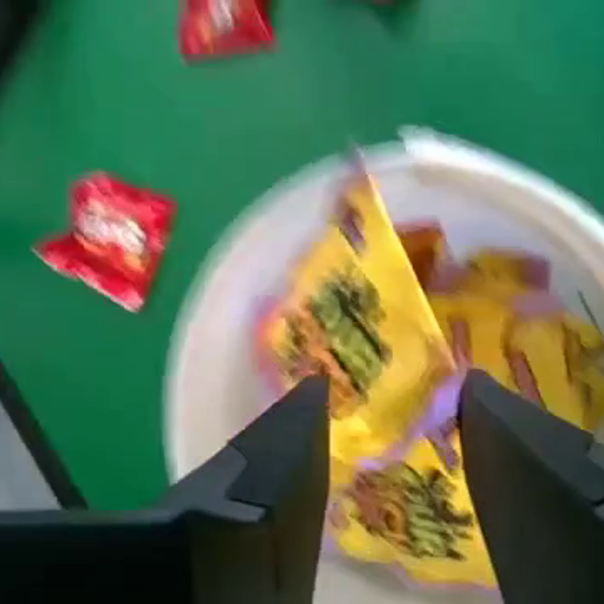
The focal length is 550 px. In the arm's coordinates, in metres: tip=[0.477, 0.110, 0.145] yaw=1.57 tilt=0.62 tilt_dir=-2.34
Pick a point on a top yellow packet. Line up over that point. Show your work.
Top yellow packet: pixel (351, 329)
Spot straight below the gripper: (431, 388)
Gap right in the image: about -0.022 m
Gap up in the image: about 0.014 m
Image right, in the arm's axes = (cos(yaw), sin(yaw)) = (cos(1.57), sin(1.57)) = (0.001, 1.000)
Image up, in the arm's axes = (-sin(yaw), cos(yaw)) = (-1.000, 0.001)
Move = gap right * image right + gap up * image up = -0.022 * (0.001, 1.000) + 0.014 * (-1.000, 0.001) = (-0.014, -0.022) m
Target = tip + move = (0.477, 0.110) + (-0.014, -0.022) = (0.463, 0.088) m
Length of the move = sqrt((-0.014)^2 + (-0.022)^2) = 0.026 m
Lined up to begin with (within 0.02 m)? 0.026 >= 0.02, so no
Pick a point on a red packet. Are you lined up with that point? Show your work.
Red packet: pixel (106, 254)
Spot straight below the gripper: (431, 388)
Gap right in the image: about -0.246 m
Gap up in the image: about 0.062 m
Image right, in the arm's axes = (cos(yaw), sin(yaw)) = (cos(1.57), sin(1.57)) = (0.001, 1.000)
Image up, in the arm's axes = (-sin(yaw), cos(yaw)) = (-1.000, 0.001)
Move = gap right * image right + gap up * image up = -0.246 * (0.001, 1.000) + 0.062 * (-1.000, 0.001) = (-0.062, -0.246) m
Target = tip + move = (0.477, 0.110) + (-0.062, -0.246) = (0.415, -0.136) m
Length of the move = sqrt((-0.062)^2 + (-0.246)^2) = 0.254 m
Lined up (within 0.02 m)? 0.254 >= 0.02, so no
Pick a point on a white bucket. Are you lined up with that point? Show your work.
White bucket: pixel (457, 185)
Spot straight below the gripper: (431, 388)
Gap right in the image: about 0.000 m
Gap up in the image: about 0.053 m
Image right, in the arm's axes = (cos(yaw), sin(yaw)) = (cos(1.57), sin(1.57)) = (0.001, 1.000)
Image up, in the arm's axes = (-sin(yaw), cos(yaw)) = (-1.000, 0.001)
Move = gap right * image right + gap up * image up = 0.000 * (0.001, 1.000) + 0.053 * (-1.000, 0.001) = (-0.053, 0.000) m
Target = tip + move = (0.477, 0.110) + (-0.053, 0.000) = (0.424, 0.110) m
Length of the move = sqrt((-0.053)^2 + 0.000^2) = 0.053 m
Lined up (within 0.02 m)? 0.053 >= 0.02, so no
